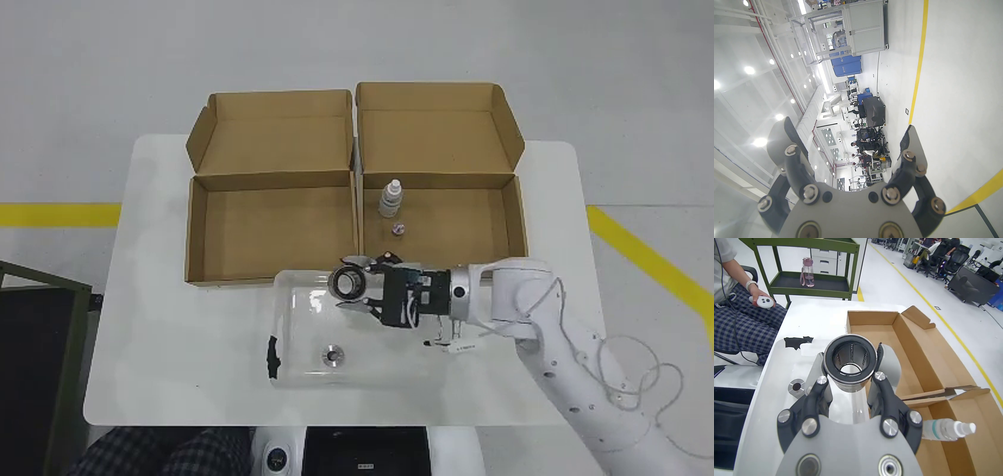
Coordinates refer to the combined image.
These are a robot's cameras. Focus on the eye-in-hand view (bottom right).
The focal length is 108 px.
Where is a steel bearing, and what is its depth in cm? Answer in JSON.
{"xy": [850, 375], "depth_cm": 9.8}
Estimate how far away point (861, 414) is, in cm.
20.5
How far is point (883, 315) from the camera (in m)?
0.43
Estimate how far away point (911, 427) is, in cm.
6.2
